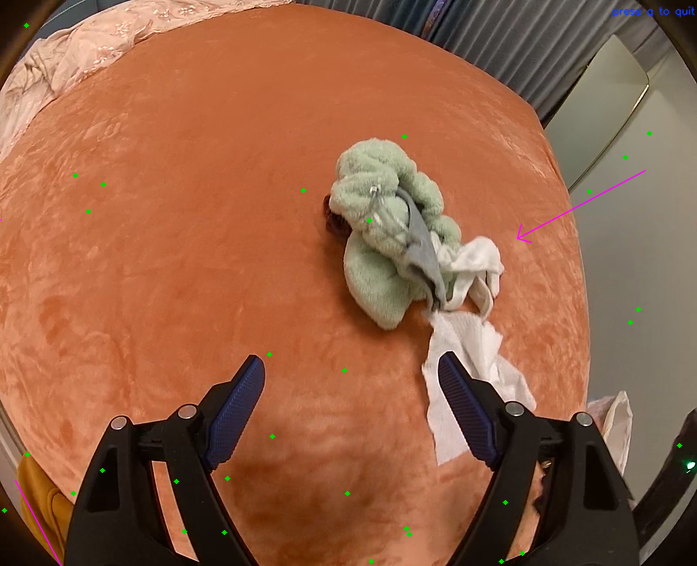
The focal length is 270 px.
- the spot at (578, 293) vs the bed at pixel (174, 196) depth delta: 12.2 centimeters.
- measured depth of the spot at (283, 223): 25.6 centimeters.
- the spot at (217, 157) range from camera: 27.1 centimeters.
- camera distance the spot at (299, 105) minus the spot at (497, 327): 7.4 centimeters.
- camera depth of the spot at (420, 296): 21.2 centimeters.
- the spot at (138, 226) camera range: 21.1 centimeters.
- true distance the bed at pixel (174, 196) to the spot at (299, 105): 24.3 centimeters.
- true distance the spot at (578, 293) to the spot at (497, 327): 26.3 centimeters.
